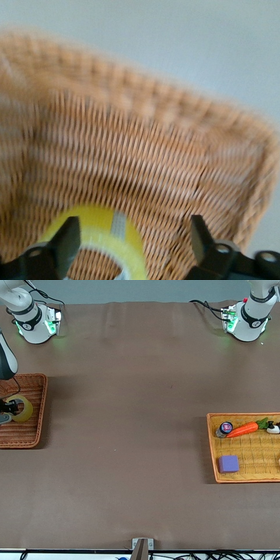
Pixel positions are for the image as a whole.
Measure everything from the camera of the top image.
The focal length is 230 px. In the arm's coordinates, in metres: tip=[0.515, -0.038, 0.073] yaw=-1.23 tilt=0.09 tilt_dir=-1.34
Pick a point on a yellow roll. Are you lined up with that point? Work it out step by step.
Yellow roll: pixel (99, 233)
Where the gripper would land: (133, 190)
Error right in the image: about -0.029 m
Error up in the image: about -0.020 m
Image right, in the arm's axes = (cos(yaw), sin(yaw)) = (cos(-1.23), sin(-1.23)) = (0.334, -0.942)
Image up, in the arm's axes = (-sin(yaw), cos(yaw)) = (0.942, 0.334)
Move = error right * image right + error up * image up = -0.029 * (0.334, -0.942) + (-0.020) * (0.942, 0.334) = (-0.029, 0.021) m
Goal = tip + move = (0.515, -0.038) + (-0.029, 0.021) = (0.486, -0.017) m
Length of the move = sqrt((-0.029)^2 + 0.021^2) = 0.036 m
Lined up (within 0.02 m)? 0.036 >= 0.02, so no
